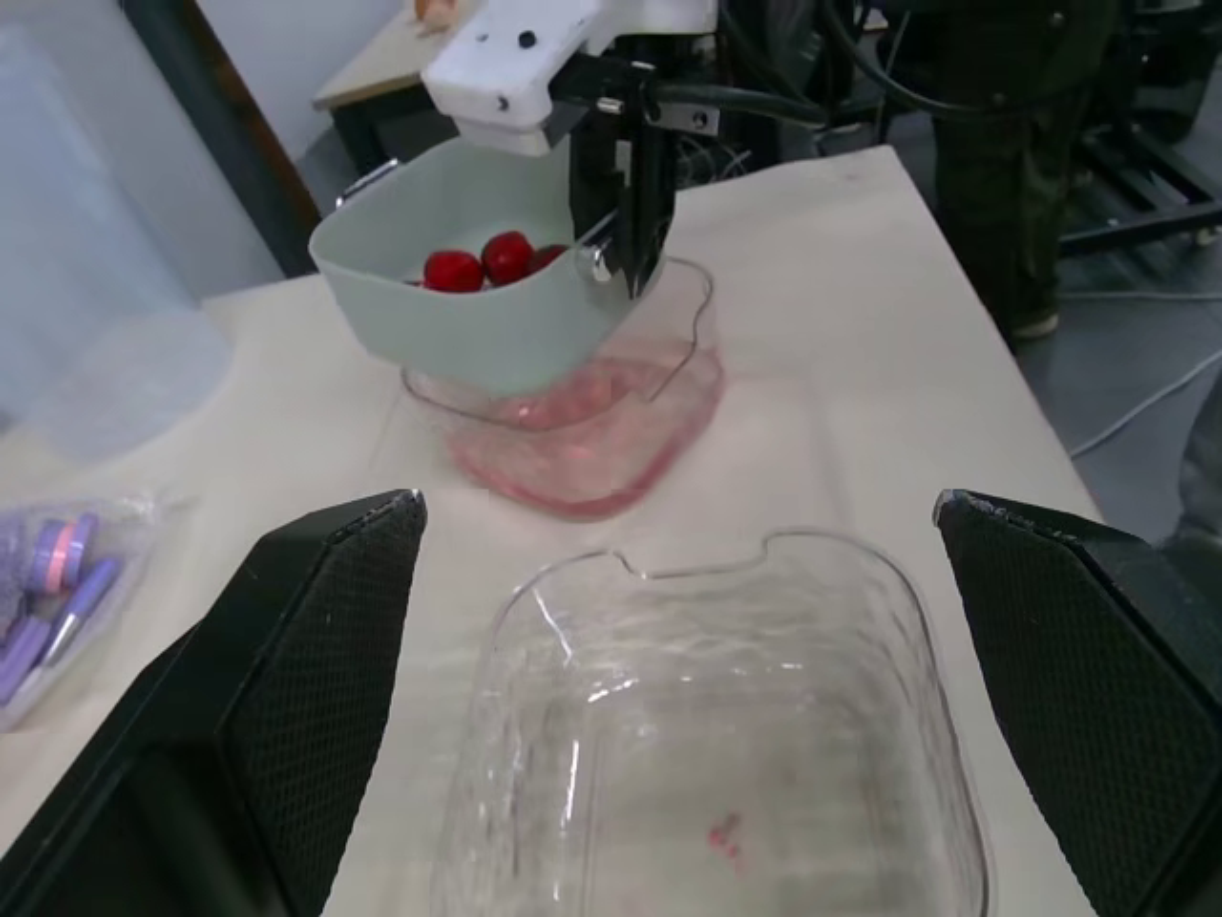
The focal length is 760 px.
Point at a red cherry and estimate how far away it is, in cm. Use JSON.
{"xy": [506, 253], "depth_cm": 35.7}
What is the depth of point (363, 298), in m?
0.324
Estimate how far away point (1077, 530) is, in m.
0.077
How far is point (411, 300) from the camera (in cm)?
30.3
